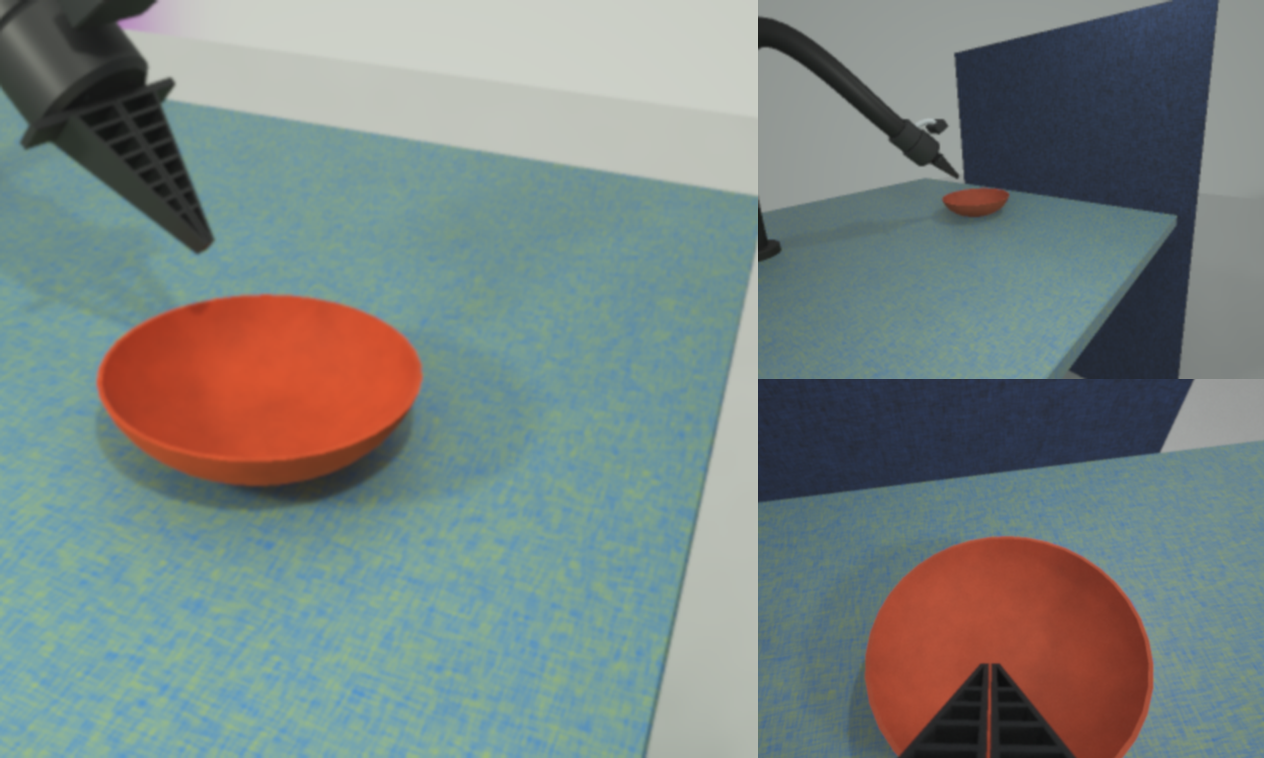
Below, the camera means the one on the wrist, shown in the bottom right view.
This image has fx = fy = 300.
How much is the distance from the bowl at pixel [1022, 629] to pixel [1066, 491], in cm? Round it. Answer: About 20 cm
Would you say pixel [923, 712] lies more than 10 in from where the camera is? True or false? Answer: False
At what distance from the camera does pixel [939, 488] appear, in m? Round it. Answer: About 0.38 m
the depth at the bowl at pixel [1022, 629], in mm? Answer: About 258 mm
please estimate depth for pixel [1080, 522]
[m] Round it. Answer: About 0.35 m
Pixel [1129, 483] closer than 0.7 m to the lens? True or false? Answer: True
